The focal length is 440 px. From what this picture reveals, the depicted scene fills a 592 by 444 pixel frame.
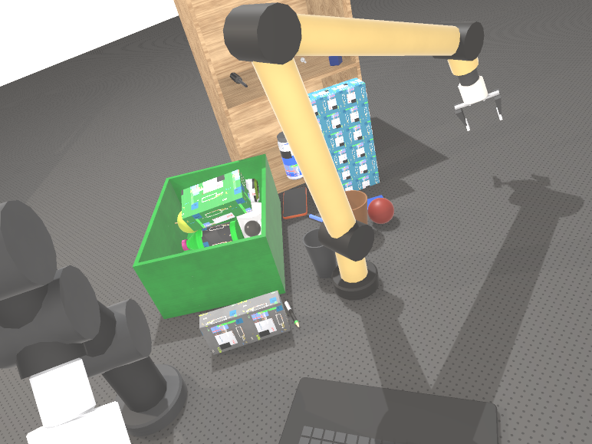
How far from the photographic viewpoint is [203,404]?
0.833m

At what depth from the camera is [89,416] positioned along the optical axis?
0.551 meters

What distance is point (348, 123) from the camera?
3.894 feet

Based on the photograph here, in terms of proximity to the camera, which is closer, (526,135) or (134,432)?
(134,432)

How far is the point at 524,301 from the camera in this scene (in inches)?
33.45

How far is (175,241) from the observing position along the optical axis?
47.68 inches

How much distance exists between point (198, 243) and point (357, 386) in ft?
1.965

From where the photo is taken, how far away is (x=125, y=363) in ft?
2.407

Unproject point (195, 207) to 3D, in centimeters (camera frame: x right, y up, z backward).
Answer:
(-24.7, 3.6, -109.0)

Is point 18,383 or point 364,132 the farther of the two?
point 364,132

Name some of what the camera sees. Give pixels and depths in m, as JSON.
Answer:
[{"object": "phone", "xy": [294, 203], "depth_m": 1.316}, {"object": "ball", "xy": [252, 228], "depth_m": 1.104}, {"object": "cup", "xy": [319, 254], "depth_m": 0.982}, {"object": "box", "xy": [215, 200], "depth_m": 1.081}]

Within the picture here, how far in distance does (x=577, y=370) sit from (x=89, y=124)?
258.6 cm

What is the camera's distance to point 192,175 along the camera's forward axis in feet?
4.186

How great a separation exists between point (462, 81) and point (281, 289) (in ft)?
2.124

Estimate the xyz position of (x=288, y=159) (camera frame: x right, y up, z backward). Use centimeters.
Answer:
(-2.3, 19.4, -138.1)

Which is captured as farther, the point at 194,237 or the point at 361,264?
the point at 194,237

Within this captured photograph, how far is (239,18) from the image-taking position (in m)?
0.620

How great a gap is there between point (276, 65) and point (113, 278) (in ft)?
2.812
